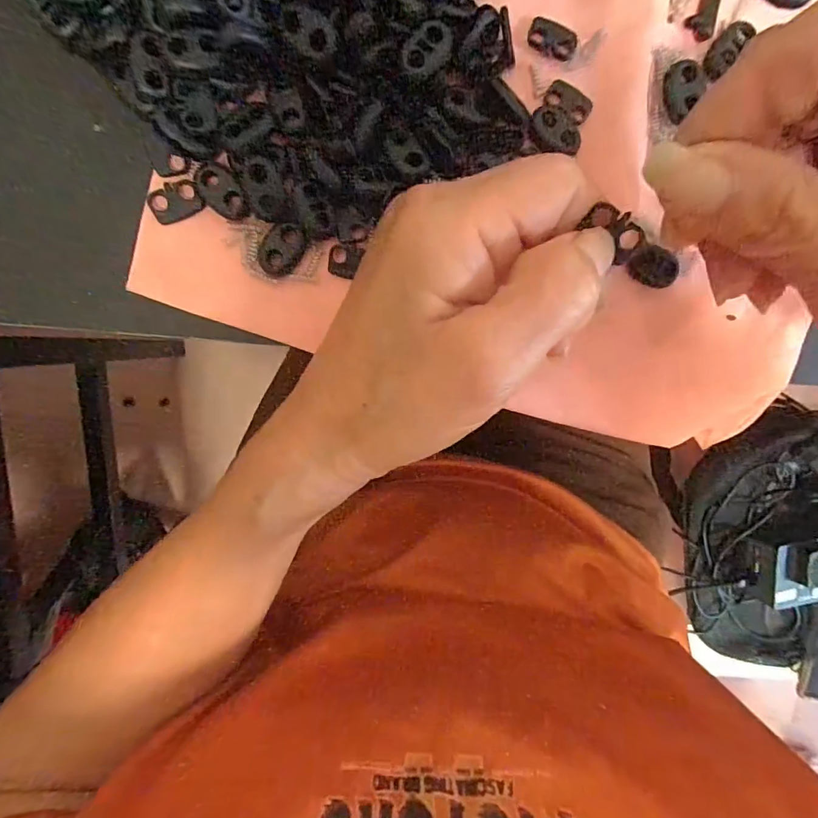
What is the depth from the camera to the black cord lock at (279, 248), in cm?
18.0
